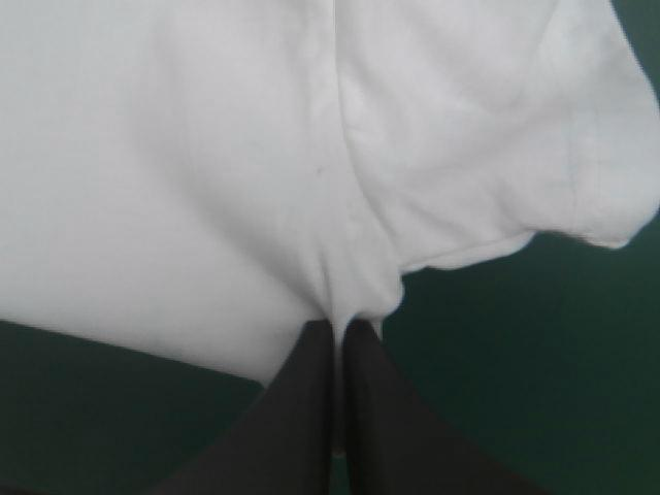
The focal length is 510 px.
What distance separates the surface at (264, 430) from the camera? No need to be exact.
7 centimeters.

Does the camera see the surface at (453, 411) at a greater distance than the surface at (390, 414)?
yes

Estimate the real-world distance between the surface at (416, 424) and the surface at (264, 430). No need to be exact.
About 2 centimeters, straight-line.

Tell me how far into the scene the surface at (416, 424) sits, measured from the camera. No need to be exact.
8 centimeters or so.

i need the depth for the surface at (414, 430)
No need to be exact.
Estimated at 7 centimeters.

Compare the depth of the surface at (338, 341) and the surface at (230, 444); which is closer to the camera?
That would be the surface at (230, 444).

What's the straight distance from the surface at (230, 444) over to the surface at (414, 430)? No need to be exact.
approx 3 centimeters

